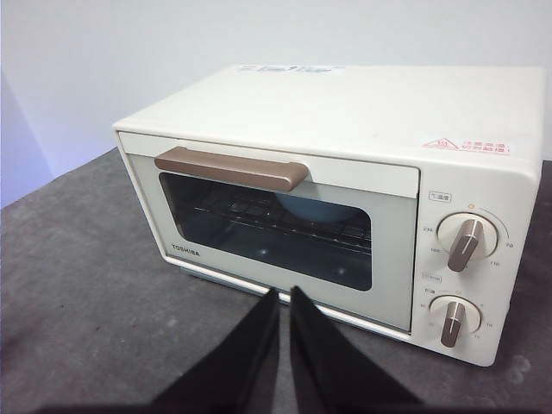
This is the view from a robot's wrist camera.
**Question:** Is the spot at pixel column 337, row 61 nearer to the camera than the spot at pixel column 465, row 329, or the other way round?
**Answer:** spot at pixel column 465, row 329

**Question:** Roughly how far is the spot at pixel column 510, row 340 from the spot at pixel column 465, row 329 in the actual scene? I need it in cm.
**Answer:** 10.1

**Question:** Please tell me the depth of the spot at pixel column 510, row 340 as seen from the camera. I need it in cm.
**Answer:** 35.7

